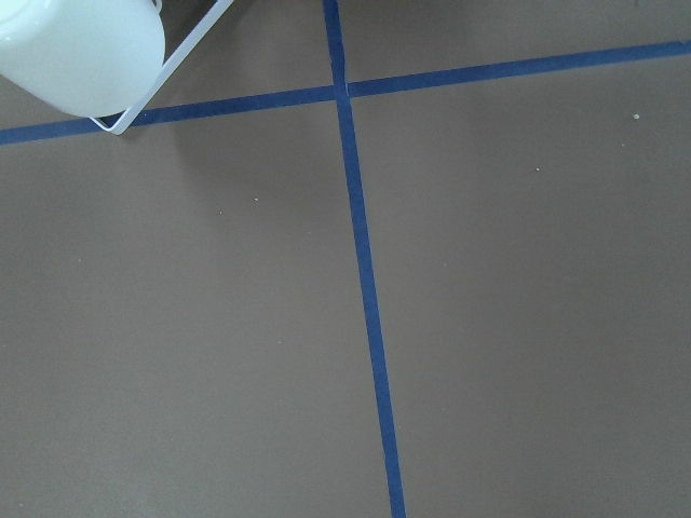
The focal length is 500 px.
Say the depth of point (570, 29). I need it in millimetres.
Maybe 335 mm.

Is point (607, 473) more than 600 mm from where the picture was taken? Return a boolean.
False

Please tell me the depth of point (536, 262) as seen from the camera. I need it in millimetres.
Depth: 347 mm.

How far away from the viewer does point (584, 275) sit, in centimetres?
Roughly 34.8 cm.

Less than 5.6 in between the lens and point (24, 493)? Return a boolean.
False

